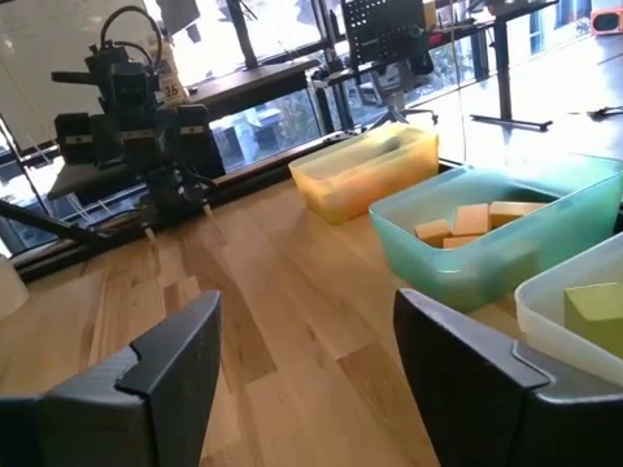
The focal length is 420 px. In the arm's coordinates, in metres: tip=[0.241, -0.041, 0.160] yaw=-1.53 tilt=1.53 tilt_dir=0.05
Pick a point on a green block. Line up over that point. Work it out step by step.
Green block: pixel (618, 319)
Spot straight below the gripper: below the image
Offset right in the image ≈ 0.145 m
Offset up in the image ≈ 0.093 m
Image right, in the arm's axes = (cos(yaw), sin(yaw)) = (cos(-1.53), sin(-1.53)) = (0.041, -0.999)
Image up, in the arm's axes = (-sin(yaw), cos(yaw)) = (0.999, 0.041)
Move = offset right × image right + offset up × image up = 0.145 × (0.041, -0.999) + 0.093 × (0.999, 0.041) = (0.099, -0.141) m
Goal = tip + move = (0.241, -0.041) + (0.099, -0.141) = (0.340, -0.182) m
Distance to move = √(0.099² + (-0.141)²) = 0.172 m
Lined up to begin with (within 0.02 m)? 0.172 ≥ 0.02, so no
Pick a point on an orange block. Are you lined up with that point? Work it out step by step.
Orange block: pixel (474, 213)
Spot straight below the gripper: below the image
Offset right in the image ≈ 0.155 m
Offset up in the image ≈ 0.298 m
Image right, in the arm's axes = (cos(yaw), sin(yaw)) = (cos(-1.53), sin(-1.53)) = (0.041, -0.999)
Image up, in the arm's axes = (-sin(yaw), cos(yaw)) = (0.999, 0.041)
Move = offset right × image right + offset up × image up = 0.155 × (0.041, -0.999) + 0.298 × (0.999, 0.041) = (0.304, -0.143) m
Goal = tip + move = (0.241, -0.041) + (0.304, -0.143) = (0.545, -0.184) m
Distance to move = √(0.304² + (-0.143)²) = 0.336 m
Lined up (within 0.02 m)? 0.336 ≥ 0.02, so no
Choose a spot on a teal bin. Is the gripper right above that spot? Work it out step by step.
Teal bin: pixel (465, 276)
Spot straight below the gripper: below the image
Offset right in the image ≈ 0.103 m
Offset up in the image ≈ 0.192 m
Image right, in the arm's axes = (cos(yaw), sin(yaw)) = (cos(-1.53), sin(-1.53)) = (0.041, -0.999)
Image up, in the arm's axes = (-sin(yaw), cos(yaw)) = (0.999, 0.041)
Move = offset right × image right + offset up × image up = 0.103 × (0.041, -0.999) + 0.192 × (0.999, 0.041) = (0.196, -0.095) m
Goal = tip + move = (0.241, -0.041) + (0.196, -0.095) = (0.437, -0.136) m
Distance to move = √(0.196² + (-0.095)²) = 0.218 m
Lined up (within 0.02 m)? 0.218 ≥ 0.02, so no
